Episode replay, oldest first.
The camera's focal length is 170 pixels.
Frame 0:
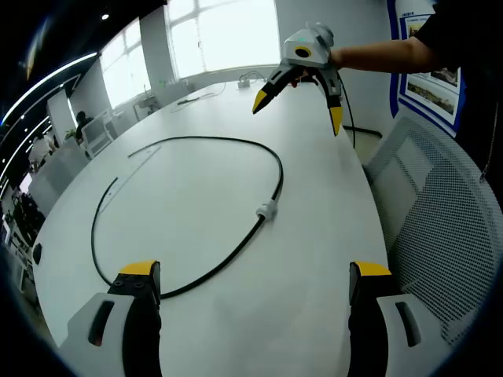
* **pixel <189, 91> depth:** 2.25 meters
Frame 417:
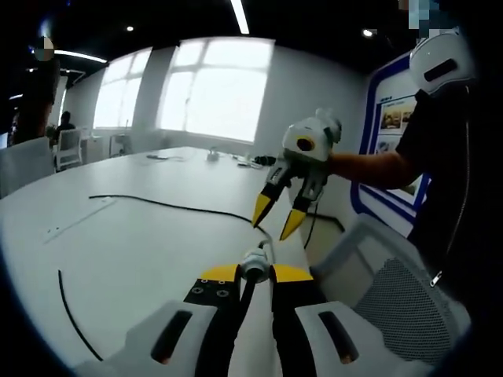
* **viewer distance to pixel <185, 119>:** 2.30 meters
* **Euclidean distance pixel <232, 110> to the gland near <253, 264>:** 2.44 meters
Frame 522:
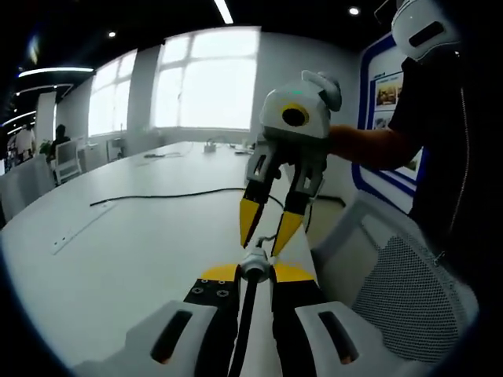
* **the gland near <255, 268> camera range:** 0.11 meters
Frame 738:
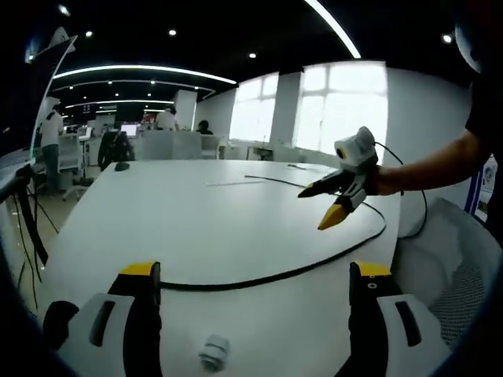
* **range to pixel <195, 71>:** 3.35 meters
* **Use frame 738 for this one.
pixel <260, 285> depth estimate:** 0.19 meters
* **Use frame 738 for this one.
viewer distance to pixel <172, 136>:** 1.08 meters
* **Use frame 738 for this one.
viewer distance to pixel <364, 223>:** 0.42 meters
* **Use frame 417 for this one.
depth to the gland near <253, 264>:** 0.11 meters
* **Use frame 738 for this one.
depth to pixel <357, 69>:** 1.82 meters
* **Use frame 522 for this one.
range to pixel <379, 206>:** 0.22 meters
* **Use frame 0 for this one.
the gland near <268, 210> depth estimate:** 0.23 meters
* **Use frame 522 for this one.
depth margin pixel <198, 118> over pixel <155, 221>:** 1.88 meters
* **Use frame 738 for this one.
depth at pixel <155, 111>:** 5.03 meters
